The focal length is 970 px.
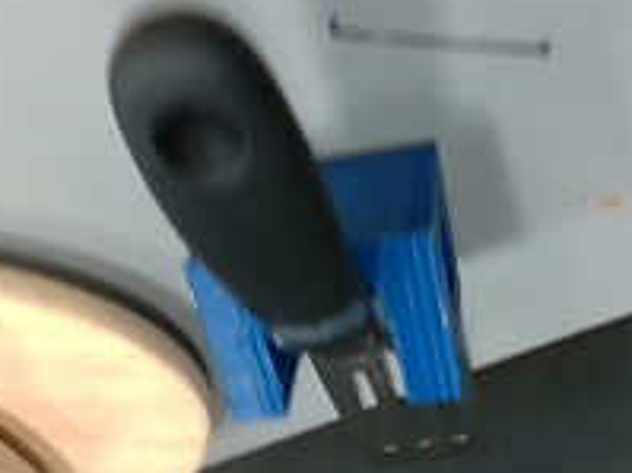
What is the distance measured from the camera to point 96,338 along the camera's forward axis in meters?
0.239

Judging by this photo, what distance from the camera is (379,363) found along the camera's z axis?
27.0cm

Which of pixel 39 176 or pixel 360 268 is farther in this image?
pixel 39 176

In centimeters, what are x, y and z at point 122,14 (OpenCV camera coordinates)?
(-3.8, -4.4, 19.5)

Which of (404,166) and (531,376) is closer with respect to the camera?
(404,166)

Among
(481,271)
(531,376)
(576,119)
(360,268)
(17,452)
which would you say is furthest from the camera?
(531,376)

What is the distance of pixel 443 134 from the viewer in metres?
0.212

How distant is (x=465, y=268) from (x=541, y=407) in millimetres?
216

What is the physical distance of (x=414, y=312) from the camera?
0.189m

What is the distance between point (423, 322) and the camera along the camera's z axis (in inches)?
7.47

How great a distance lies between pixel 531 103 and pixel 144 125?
0.102m

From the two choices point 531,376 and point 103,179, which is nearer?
point 103,179

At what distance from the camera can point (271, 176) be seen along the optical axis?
138 millimetres

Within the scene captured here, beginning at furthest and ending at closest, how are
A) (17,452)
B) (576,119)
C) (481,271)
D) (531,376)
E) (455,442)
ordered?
(531,376) → (455,442) → (17,452) → (481,271) → (576,119)

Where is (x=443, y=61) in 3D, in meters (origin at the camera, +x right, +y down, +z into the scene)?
(0.026, -0.036, 0.198)

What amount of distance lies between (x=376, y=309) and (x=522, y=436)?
268 mm

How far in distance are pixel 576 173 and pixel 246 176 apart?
106mm

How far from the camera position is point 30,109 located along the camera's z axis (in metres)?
0.213

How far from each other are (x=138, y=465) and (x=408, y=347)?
117 millimetres

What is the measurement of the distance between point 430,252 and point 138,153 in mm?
67

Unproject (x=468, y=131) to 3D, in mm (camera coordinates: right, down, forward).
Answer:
(33, -23, 211)

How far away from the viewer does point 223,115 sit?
12.9 centimetres

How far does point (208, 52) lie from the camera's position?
0.125m
